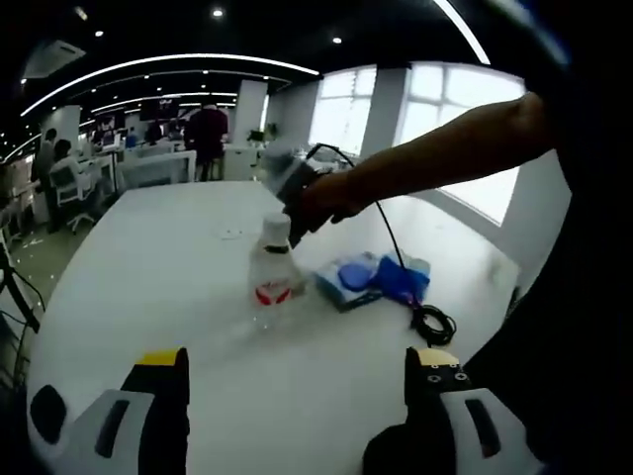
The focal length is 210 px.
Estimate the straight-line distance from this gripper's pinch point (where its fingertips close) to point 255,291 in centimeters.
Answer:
15.8

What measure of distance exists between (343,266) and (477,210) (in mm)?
2096

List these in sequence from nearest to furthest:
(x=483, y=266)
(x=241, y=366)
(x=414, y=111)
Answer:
(x=241, y=366) < (x=483, y=266) < (x=414, y=111)

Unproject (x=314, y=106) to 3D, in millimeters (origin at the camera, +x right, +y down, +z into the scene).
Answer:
(81, -3121, 3796)

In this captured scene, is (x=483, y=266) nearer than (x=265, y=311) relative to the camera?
No

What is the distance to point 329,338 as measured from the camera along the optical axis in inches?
12.00

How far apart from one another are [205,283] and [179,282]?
0.055 metres

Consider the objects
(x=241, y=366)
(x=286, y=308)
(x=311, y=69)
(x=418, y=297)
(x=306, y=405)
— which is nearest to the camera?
(x=306, y=405)

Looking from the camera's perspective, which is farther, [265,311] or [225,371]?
[265,311]

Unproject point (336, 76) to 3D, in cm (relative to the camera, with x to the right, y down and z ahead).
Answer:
(52.5, -342.9, 307.9)

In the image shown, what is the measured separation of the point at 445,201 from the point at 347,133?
85.28 inches

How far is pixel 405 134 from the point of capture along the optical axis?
233.4cm

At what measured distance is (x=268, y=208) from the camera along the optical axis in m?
0.682

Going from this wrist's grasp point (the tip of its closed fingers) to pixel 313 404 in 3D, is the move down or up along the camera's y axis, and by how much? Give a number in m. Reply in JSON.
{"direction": "down", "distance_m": 0.143}

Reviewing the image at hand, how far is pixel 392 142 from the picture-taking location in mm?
2453

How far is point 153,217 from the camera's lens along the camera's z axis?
1.772 feet

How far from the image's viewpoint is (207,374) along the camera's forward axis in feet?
0.714

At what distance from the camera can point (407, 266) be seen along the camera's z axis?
440 millimetres

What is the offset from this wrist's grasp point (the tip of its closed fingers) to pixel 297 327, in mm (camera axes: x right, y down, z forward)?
(-18, 72, 192)

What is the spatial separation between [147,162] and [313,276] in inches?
39.22

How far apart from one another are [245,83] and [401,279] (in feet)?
18.695

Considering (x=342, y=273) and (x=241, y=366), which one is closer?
(x=241, y=366)

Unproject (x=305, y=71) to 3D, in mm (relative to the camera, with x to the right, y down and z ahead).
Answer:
(-116, -3993, 3441)

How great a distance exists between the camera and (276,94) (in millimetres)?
4835

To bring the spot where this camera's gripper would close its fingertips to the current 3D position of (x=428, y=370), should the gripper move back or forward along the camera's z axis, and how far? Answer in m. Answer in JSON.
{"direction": "back", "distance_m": 0.052}

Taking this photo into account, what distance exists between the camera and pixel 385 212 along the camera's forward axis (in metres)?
0.840

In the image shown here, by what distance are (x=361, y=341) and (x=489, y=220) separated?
2.120 meters
